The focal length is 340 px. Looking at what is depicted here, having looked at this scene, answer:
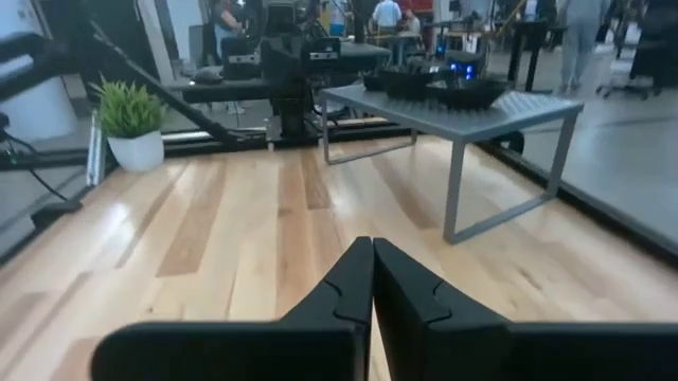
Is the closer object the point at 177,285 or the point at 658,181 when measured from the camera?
the point at 177,285

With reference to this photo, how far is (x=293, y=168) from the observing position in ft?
2.071

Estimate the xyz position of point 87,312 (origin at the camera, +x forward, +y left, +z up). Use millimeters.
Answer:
(325, 244, -118)

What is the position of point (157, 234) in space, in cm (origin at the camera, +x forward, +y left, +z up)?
(44.7, 24.1, -5.8)

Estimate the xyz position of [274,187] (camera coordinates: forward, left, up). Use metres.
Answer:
(0.564, 0.107, 0.004)

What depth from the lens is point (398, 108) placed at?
44.5cm

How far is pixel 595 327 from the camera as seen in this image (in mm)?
35

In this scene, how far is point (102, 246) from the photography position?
0.427m

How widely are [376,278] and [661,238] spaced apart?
17.42 inches

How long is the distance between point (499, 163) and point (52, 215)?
2.394 feet

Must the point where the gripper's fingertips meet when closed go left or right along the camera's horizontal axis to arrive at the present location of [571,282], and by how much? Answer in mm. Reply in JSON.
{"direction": "right", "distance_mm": 221}

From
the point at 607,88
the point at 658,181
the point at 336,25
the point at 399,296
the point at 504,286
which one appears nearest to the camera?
the point at 399,296

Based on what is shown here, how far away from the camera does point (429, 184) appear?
1.803ft

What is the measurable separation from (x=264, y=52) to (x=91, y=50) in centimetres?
34.1

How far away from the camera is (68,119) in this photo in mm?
3533

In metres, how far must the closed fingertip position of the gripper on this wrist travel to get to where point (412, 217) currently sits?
0.363

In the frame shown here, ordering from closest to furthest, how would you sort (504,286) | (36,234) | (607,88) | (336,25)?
(504,286)
(36,234)
(336,25)
(607,88)

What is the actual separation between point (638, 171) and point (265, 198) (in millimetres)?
3136

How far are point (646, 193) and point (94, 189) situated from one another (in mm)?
3021

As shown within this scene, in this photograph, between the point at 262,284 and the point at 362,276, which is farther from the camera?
the point at 262,284

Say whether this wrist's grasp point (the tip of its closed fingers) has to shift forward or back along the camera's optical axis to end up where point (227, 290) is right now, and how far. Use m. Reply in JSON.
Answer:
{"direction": "forward", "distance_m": 0.239}

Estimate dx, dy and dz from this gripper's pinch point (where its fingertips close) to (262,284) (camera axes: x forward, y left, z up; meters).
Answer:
(0.245, 0.091, -0.079)

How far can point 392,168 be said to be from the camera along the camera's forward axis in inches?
24.17

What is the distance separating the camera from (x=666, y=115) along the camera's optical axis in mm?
3708

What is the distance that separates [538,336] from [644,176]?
10.888ft

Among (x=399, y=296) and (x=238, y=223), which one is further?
(x=238, y=223)

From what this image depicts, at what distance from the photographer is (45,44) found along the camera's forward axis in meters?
0.583
